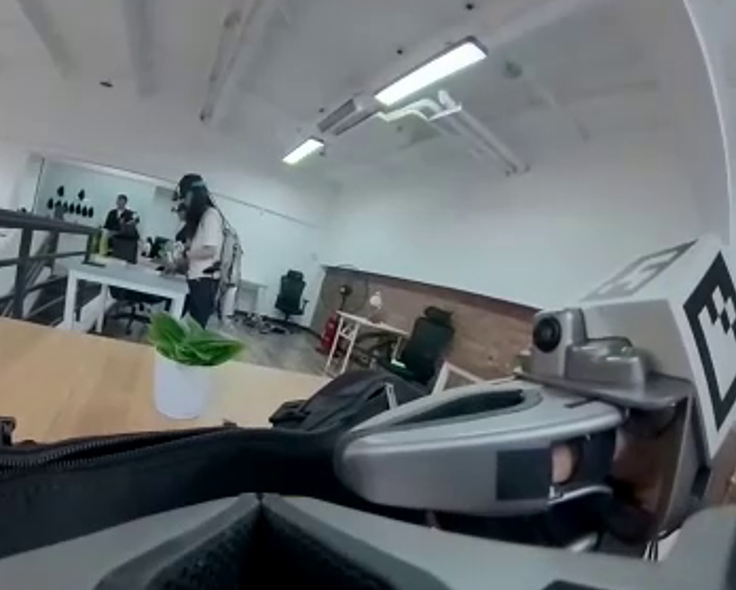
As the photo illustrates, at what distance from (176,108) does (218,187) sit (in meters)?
1.65

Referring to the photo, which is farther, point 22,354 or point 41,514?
point 22,354

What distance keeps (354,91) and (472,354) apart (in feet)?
10.79

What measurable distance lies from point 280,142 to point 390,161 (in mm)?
2124

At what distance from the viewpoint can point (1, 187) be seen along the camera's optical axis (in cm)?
287.7

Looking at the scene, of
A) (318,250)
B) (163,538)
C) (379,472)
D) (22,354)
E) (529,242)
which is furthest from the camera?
(318,250)

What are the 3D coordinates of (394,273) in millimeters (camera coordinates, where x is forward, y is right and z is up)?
(4490, 357, 285)

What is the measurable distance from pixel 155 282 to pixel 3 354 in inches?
68.77

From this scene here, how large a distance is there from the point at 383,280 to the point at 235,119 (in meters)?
3.62

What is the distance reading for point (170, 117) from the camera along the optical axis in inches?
181.29

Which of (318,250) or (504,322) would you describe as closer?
(504,322)

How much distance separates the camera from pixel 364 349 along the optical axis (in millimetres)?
4207

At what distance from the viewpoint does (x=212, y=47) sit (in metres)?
3.14

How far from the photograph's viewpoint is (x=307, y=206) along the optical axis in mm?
5955

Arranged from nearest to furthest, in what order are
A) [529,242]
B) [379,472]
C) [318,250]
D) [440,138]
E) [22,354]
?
[379,472], [22,354], [529,242], [440,138], [318,250]

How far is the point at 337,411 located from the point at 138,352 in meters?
0.58

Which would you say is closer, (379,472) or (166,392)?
(379,472)

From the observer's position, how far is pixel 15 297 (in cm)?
92.4

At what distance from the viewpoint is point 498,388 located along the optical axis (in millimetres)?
166

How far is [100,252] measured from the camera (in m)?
2.39

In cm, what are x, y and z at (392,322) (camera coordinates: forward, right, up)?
(439.3, 32.8, -36.1)

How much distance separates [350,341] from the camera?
416.9 centimetres

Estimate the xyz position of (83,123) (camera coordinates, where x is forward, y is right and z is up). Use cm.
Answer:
(370.7, -441.7, 319.2)
